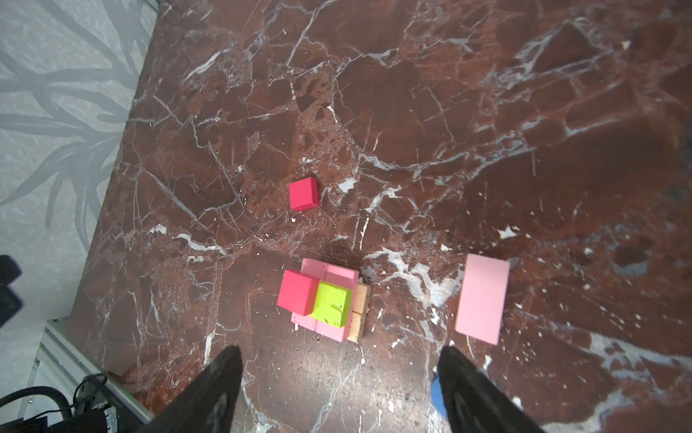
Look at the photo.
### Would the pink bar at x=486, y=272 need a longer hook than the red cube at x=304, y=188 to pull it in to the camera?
No

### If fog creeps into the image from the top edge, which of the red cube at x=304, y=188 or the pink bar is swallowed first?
The red cube

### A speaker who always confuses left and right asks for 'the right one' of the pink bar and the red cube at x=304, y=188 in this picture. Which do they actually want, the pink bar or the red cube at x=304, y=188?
The red cube

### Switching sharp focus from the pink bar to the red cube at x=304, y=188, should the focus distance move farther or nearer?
Farther

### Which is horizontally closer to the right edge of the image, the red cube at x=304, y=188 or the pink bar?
The pink bar

